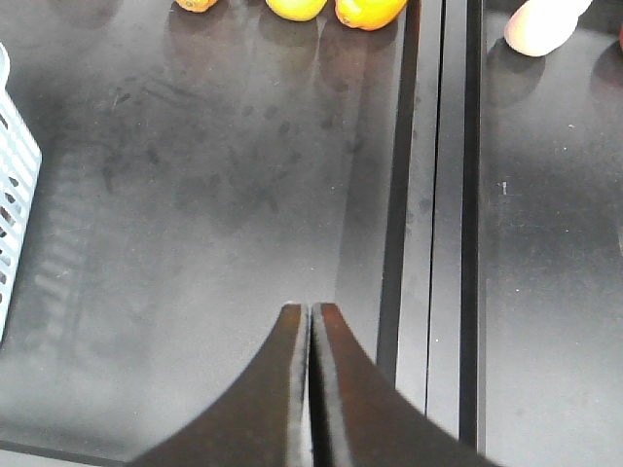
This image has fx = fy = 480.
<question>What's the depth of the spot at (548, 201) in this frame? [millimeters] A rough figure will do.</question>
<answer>538 millimeters</answer>
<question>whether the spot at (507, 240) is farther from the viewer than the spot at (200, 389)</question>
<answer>yes</answer>
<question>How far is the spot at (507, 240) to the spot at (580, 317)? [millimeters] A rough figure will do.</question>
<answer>100 millimeters</answer>
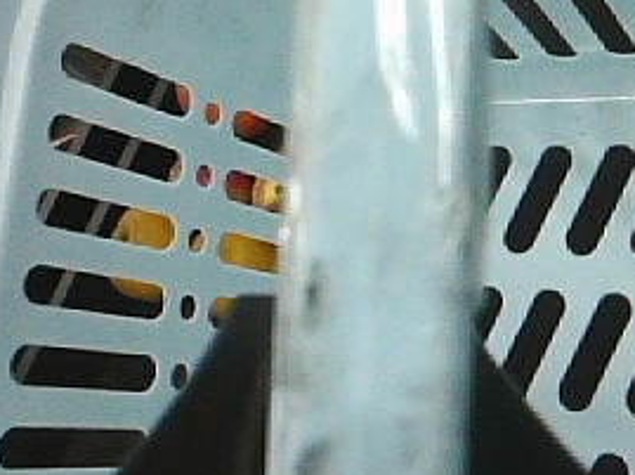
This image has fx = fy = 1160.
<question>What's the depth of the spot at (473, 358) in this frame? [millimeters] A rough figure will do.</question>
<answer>81 millimeters</answer>
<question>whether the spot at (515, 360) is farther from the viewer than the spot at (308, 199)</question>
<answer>yes</answer>
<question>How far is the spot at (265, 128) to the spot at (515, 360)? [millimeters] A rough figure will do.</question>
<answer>95 millimeters</answer>
